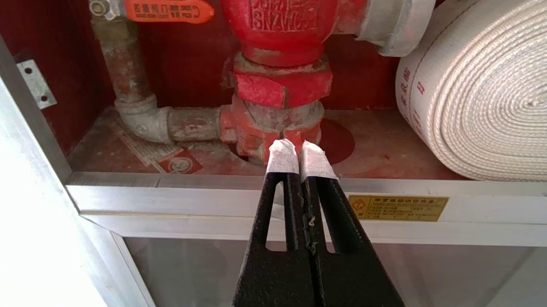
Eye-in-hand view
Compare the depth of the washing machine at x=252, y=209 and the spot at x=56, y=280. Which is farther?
not found

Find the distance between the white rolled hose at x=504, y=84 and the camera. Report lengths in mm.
272

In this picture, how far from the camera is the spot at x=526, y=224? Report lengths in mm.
316

